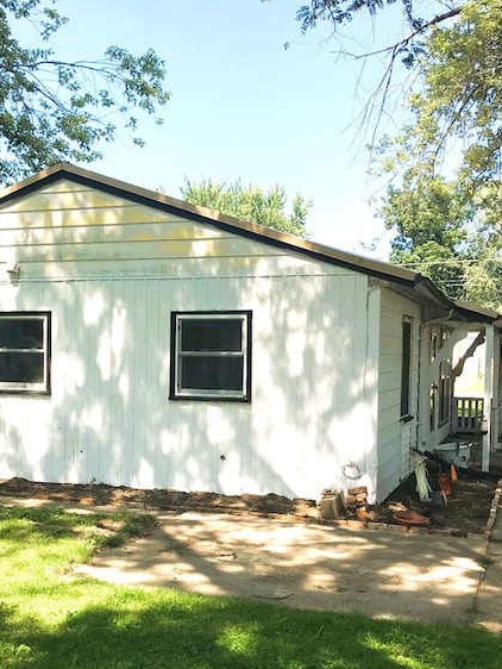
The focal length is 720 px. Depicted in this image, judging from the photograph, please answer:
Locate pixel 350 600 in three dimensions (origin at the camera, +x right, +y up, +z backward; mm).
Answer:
(744, -1988, -5316)

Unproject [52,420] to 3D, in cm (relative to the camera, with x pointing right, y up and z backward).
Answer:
(-273, -118, -974)

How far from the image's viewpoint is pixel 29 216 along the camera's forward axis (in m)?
9.98

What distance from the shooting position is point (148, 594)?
518cm

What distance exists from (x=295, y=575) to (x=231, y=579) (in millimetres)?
555

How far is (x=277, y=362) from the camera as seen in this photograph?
892 centimetres

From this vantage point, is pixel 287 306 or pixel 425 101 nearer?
pixel 287 306

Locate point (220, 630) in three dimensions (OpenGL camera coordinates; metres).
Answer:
(-0.19, -1.90, -4.51)

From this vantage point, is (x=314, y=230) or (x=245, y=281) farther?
(x=314, y=230)

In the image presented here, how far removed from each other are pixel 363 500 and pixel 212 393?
7.52ft

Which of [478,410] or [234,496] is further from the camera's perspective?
[478,410]

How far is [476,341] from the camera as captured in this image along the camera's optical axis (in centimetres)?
1470

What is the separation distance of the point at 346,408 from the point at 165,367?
93.6 inches

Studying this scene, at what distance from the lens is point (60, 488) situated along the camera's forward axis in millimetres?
9388

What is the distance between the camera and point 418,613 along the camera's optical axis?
5.08 m

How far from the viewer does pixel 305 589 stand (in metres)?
5.54

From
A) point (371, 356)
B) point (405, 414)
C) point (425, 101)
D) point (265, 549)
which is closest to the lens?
point (265, 549)

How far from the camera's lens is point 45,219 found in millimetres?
9912

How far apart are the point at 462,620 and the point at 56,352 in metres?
6.56

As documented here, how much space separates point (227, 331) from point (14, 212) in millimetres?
3505

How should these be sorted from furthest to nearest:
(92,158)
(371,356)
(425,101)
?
1. (92,158)
2. (425,101)
3. (371,356)

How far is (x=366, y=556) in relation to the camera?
665 centimetres

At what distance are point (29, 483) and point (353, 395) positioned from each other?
14.9 feet
